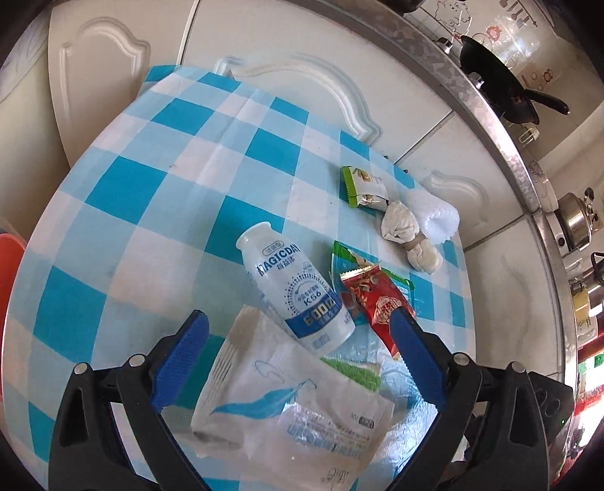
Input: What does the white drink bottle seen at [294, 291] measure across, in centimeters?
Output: 3.9 centimeters
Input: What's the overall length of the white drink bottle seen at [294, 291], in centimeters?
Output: 9.6 centimeters
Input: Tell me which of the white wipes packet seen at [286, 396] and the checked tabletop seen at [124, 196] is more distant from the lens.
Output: the checked tabletop
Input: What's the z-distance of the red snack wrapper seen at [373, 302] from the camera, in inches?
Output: 6.8 inches
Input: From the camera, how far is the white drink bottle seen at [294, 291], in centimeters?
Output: 13.6 centimeters
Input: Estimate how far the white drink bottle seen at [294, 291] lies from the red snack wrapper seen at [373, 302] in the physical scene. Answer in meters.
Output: 0.075 meters
